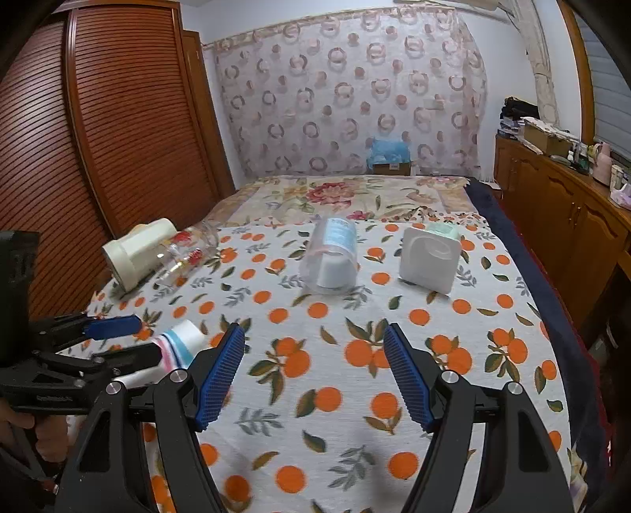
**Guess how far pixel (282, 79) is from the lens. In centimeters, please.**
Maybe 162.0 cm.

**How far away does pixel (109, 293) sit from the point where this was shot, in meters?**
Estimated at 0.339 m.

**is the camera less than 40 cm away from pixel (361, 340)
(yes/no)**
yes

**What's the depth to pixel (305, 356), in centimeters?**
Around 20.3 cm.

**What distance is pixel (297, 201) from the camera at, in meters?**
Roughly 1.197 m.

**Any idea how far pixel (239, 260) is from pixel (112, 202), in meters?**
Close to 0.809 m.

